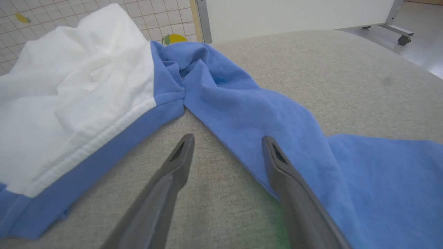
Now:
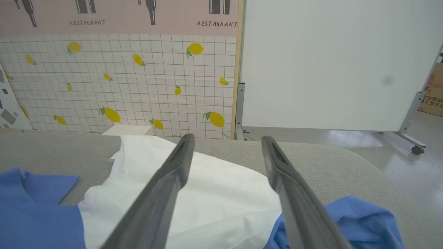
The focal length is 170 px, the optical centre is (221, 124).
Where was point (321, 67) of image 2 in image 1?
out of view
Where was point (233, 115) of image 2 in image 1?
[198, 34]
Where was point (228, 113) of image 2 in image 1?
[191, 32]
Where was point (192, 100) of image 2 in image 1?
[141, 23]
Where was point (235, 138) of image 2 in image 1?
hidden
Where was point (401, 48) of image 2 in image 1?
out of view
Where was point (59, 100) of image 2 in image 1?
out of view
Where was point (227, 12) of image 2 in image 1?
out of view
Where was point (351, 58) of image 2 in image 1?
out of view
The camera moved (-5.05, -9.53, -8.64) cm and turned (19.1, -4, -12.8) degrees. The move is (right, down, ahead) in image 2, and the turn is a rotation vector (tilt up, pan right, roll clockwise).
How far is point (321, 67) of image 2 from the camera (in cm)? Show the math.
Match in image 1: out of view, so can't triangulate
Depth ≈ 94.2 cm
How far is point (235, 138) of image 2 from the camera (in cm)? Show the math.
Match in image 1: hidden, so can't triangulate
Depth ≈ 102.3 cm
